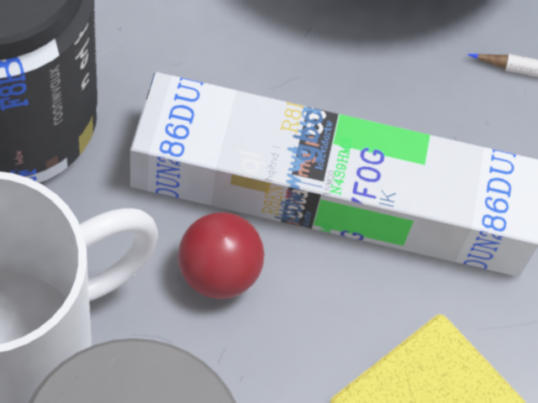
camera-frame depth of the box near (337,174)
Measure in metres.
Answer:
0.620 metres
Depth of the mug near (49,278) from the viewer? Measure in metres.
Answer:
0.609 metres
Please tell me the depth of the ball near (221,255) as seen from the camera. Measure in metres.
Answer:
0.593 metres
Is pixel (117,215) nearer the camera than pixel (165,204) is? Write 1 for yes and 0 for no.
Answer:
1
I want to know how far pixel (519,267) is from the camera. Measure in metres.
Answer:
0.636 metres
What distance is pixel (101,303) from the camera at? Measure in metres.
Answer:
0.617 metres
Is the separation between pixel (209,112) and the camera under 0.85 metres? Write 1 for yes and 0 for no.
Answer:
1
